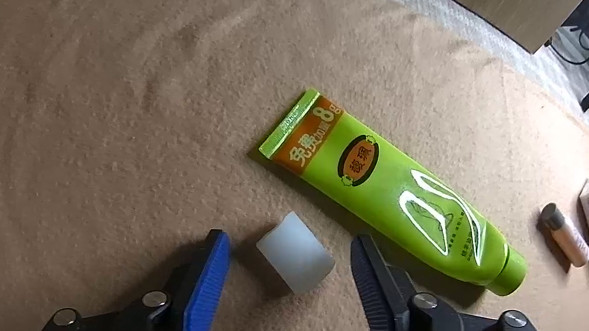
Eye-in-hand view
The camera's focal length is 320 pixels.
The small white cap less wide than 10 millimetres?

nope

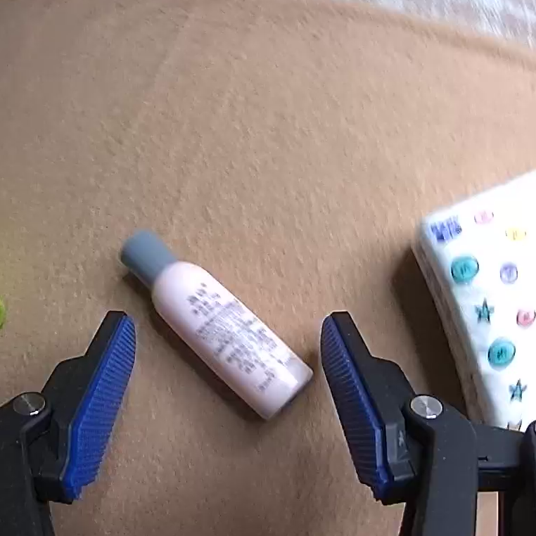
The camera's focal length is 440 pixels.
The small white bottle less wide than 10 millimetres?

nope

